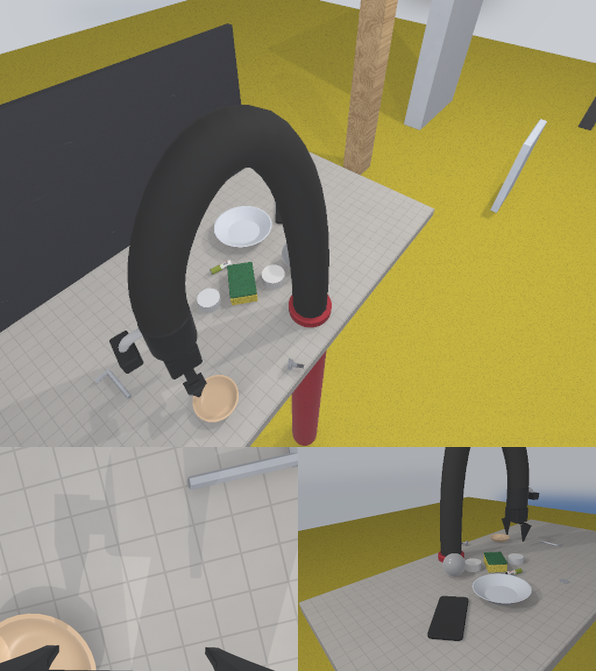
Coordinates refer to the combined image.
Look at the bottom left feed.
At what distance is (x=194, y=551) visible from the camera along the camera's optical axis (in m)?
0.166

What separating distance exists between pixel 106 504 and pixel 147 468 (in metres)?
0.036

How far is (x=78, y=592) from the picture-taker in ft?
0.538

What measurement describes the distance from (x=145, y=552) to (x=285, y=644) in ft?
0.366

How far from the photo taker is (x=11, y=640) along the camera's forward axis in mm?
158

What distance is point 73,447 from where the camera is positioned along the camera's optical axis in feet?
0.523

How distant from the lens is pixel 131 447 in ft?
0.528

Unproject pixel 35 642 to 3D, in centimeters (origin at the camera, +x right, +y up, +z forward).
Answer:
(-7.6, -5.6, 16.0)

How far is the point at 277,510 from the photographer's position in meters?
0.167

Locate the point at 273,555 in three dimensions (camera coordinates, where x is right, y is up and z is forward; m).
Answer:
(0.082, 0.002, 0.168)

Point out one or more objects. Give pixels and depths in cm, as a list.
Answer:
- hex key (249, 468): 15.7 cm
- bowl (31, 638): 16.0 cm

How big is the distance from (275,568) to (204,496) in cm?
6.7

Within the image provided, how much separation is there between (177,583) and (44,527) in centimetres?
9.7

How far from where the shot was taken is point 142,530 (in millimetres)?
164

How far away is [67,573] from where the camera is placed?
6.41 inches
